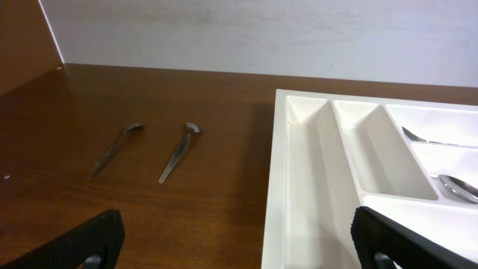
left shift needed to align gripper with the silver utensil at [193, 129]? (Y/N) Y
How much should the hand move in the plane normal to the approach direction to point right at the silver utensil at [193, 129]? 3.2 in to the left and 4.0 in down
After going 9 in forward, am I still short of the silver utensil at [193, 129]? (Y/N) Y
